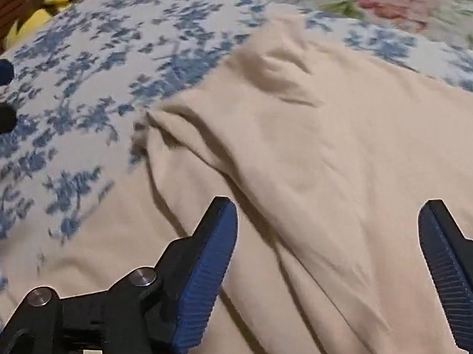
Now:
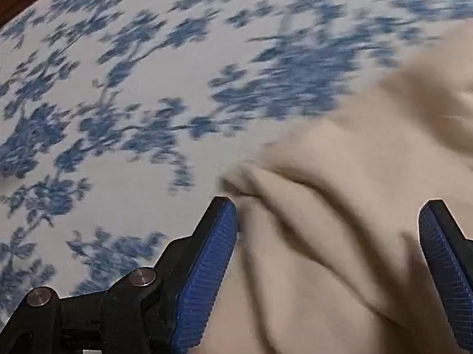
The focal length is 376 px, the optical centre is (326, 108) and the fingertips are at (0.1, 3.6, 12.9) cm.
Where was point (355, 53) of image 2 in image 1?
[218, 58]
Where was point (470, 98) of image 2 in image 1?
[274, 61]
